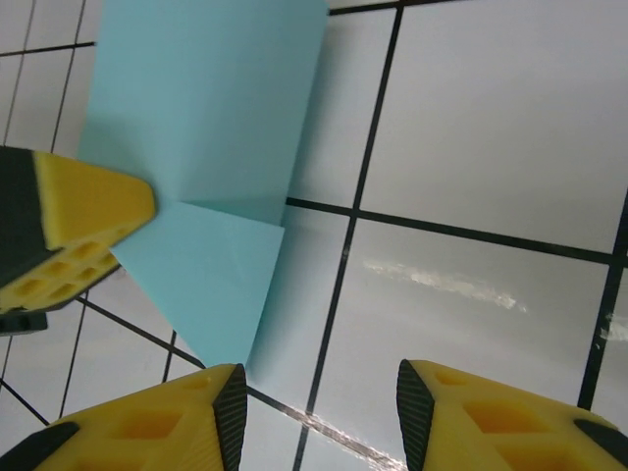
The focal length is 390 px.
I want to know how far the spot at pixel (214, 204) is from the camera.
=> Roughly 16.3 centimeters
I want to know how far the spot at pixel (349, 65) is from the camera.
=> Roughly 19.0 centimeters
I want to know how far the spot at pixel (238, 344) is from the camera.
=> Roughly 18.2 centimeters
